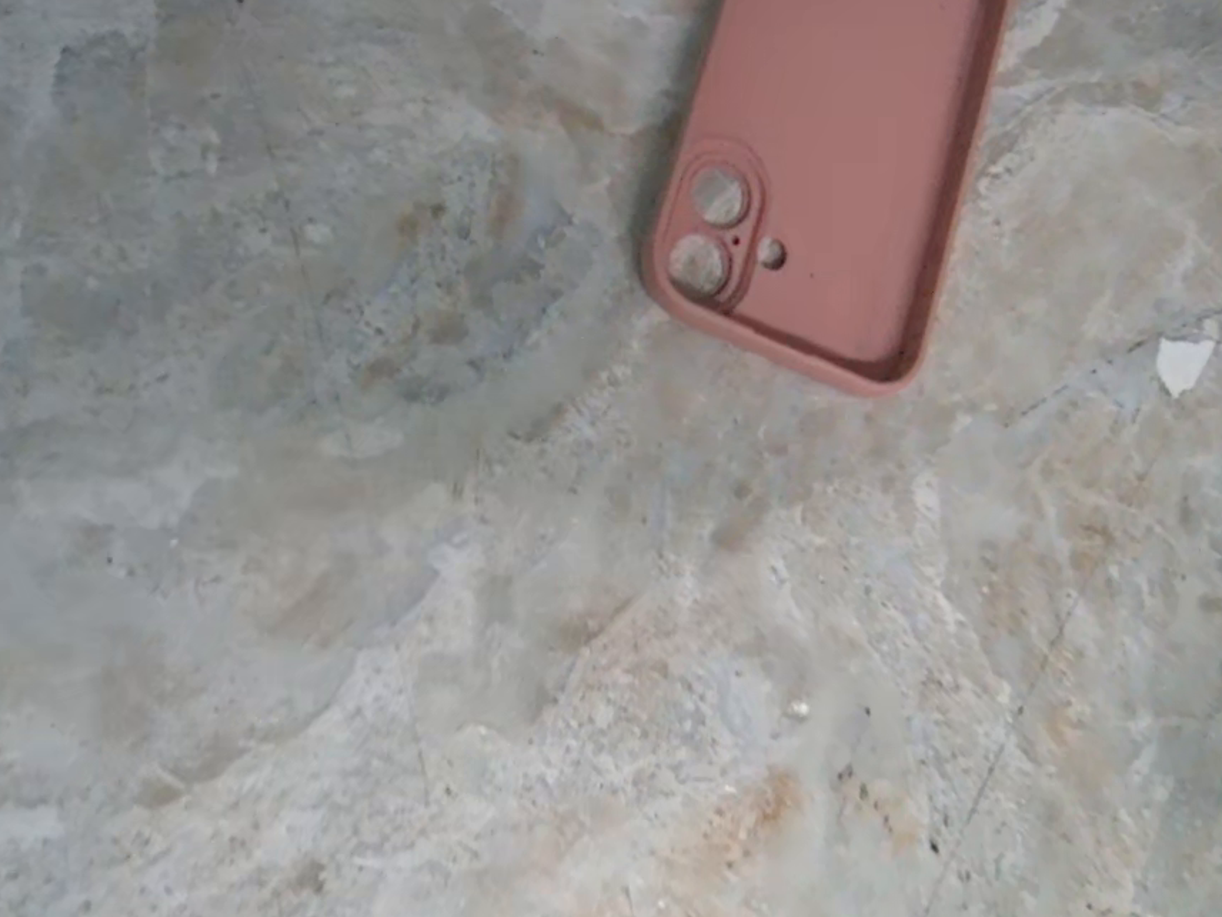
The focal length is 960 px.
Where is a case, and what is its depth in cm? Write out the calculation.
Location: (835, 57)
Edge pixels: (713, 28), (984, 109)
Apparent size = √((984 − 713)² + (109 − 28)²) = 283 px
Actual size ≈ 7.5 cm
Distance = focal length × actual size / apparent size = 960 × 7.5 / 283 = 25.4 cm
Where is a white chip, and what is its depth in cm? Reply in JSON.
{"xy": [1184, 362], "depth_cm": 26.7}
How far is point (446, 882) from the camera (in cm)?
20.6
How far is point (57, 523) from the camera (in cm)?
19.5
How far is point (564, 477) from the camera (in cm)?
22.1
